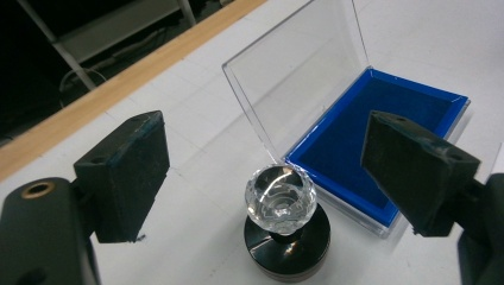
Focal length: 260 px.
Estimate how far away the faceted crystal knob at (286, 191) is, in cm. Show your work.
Actual size ≈ 3.5 cm
Edges: (255, 223), (305, 173)
Size in pixels = √((305 - 255)² + (223 - 173)²) = 71 px
Distance from the camera = focal length × actual size / size in pixels = 260 × 3.5 / 71 = 12.8 cm
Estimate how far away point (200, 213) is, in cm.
19.8
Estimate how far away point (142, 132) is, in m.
0.084
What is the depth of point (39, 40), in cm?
120.3
